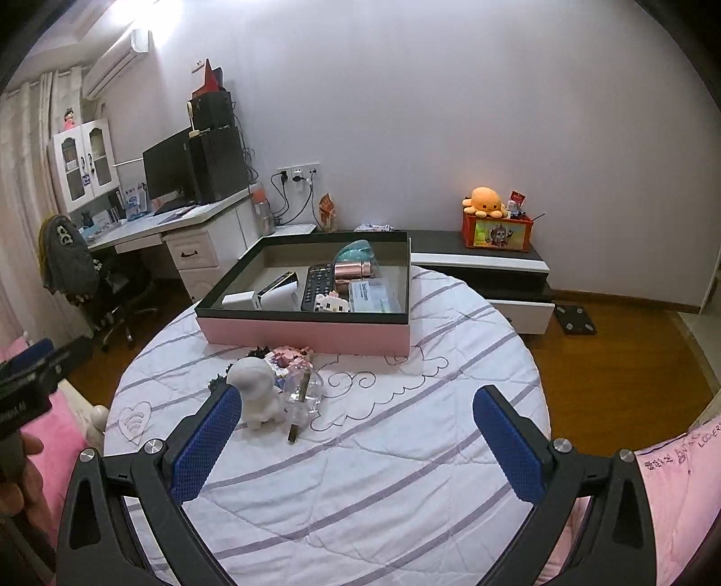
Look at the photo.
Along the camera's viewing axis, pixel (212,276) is 119.7 centimetres out.
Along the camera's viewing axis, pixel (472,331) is 32.5 centimetres out.
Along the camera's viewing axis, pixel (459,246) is 121.7 centimetres out.
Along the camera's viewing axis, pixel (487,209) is 107.9 centimetres out.
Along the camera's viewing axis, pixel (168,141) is 115.2 centimetres out.
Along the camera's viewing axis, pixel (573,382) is 95.2 centimetres out.
